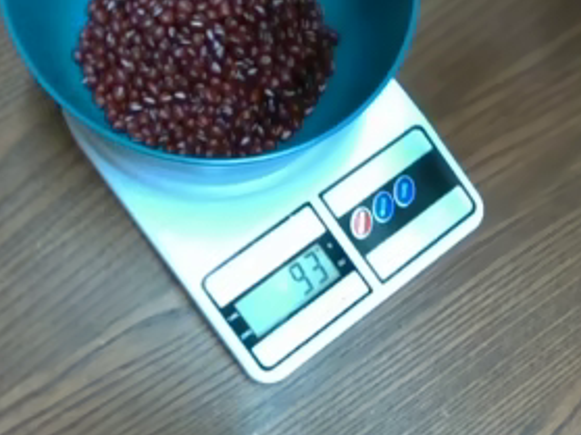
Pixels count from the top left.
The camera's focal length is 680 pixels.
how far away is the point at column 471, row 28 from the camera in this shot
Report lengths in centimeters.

Maybe 39.7 centimeters.

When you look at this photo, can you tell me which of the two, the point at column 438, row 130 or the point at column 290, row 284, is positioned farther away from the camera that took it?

Farther: the point at column 438, row 130

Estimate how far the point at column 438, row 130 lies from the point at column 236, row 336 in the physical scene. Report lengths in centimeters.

That's roughly 16.1 centimeters.

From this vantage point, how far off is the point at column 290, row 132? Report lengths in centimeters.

About 31.7 centimeters.

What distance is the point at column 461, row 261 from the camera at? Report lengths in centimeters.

About 36.0 centimeters from the camera.

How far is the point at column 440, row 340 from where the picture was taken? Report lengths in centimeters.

It's roughly 34.8 centimeters from the lens.

